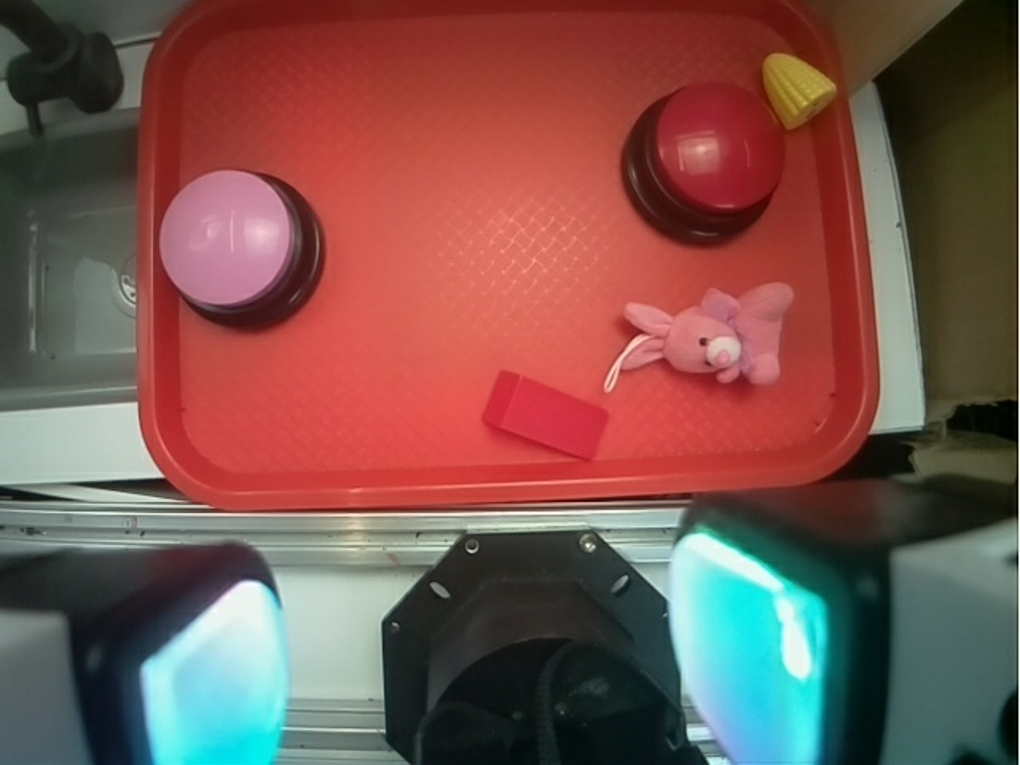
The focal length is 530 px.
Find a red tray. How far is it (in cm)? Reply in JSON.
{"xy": [478, 486], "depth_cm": 28.0}
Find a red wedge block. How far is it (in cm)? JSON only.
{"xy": [547, 413], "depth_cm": 28.2}
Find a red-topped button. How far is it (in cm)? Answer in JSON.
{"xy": [708, 152], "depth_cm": 26.4}
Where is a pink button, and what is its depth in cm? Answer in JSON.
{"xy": [231, 239], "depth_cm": 25.9}
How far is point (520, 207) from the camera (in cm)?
29.6
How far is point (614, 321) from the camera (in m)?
0.29
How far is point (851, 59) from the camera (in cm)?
28.2
